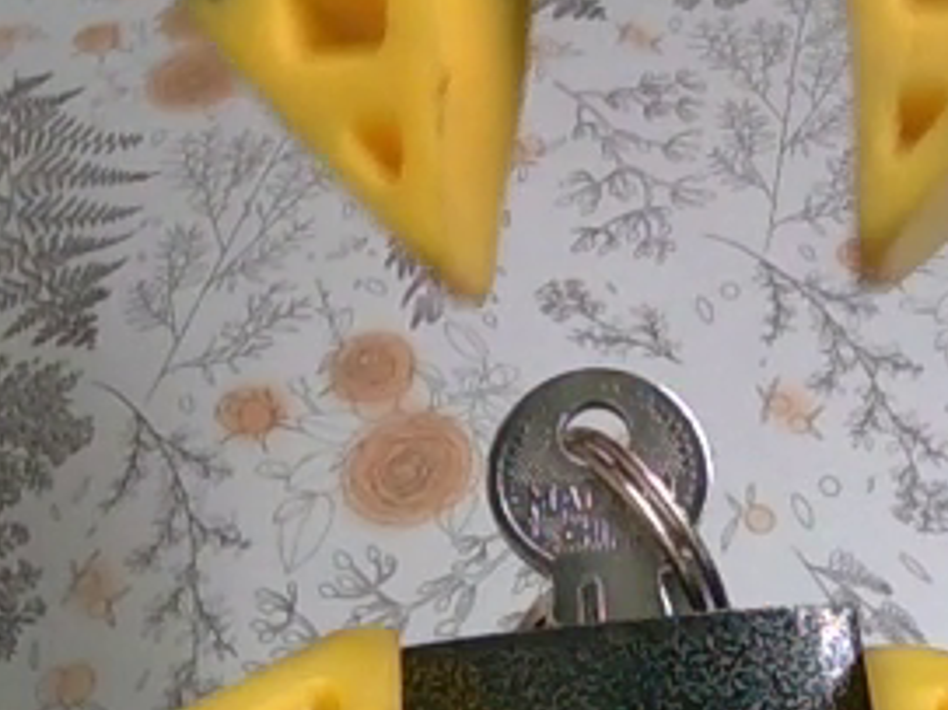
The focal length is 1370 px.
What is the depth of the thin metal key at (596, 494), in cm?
10.5
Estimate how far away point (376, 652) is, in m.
0.087
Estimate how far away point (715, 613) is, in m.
0.089
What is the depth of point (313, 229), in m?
0.472
